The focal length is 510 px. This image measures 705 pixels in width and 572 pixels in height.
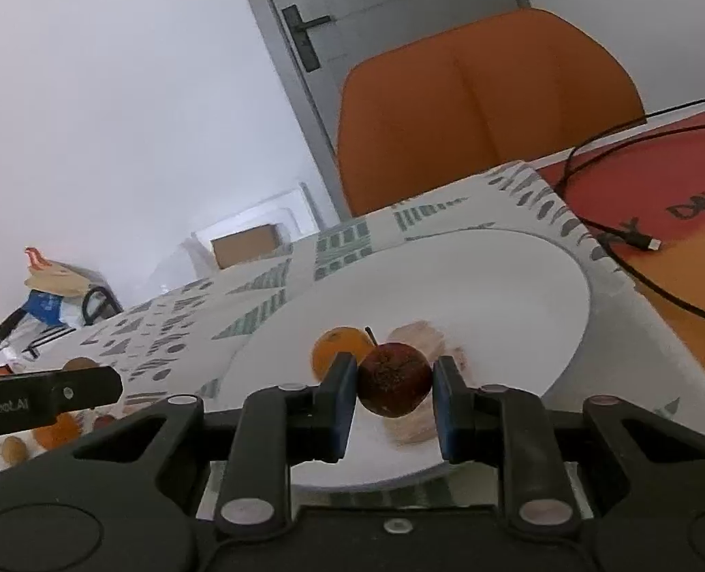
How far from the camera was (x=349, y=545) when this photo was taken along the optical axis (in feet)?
0.177

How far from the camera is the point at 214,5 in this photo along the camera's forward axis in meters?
1.483

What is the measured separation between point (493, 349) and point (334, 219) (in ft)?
5.168

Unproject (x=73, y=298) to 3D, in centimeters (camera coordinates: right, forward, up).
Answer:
(-107.8, 175.4, -6.9)

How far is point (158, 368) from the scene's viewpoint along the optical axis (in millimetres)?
404

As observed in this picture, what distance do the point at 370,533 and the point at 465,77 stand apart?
0.796 metres

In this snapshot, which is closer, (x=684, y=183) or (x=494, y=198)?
(x=684, y=183)

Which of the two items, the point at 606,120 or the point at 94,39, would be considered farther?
the point at 94,39

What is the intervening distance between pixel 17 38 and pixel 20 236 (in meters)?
0.823

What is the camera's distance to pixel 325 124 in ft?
5.435

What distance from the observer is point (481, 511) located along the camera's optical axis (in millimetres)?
59

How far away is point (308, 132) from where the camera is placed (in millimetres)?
1664

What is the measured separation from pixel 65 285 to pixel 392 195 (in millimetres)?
1602

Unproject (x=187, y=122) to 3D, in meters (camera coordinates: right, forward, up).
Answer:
(-0.591, 1.663, 0.562)

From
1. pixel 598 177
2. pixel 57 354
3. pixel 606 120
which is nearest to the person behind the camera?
pixel 598 177

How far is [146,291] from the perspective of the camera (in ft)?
5.916

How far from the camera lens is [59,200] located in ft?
5.839

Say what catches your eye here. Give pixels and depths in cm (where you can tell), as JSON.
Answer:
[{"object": "segments", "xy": [424, 334]}, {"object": "plate", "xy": [520, 285], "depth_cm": 27.1}, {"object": "stem", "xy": [370, 336]}]
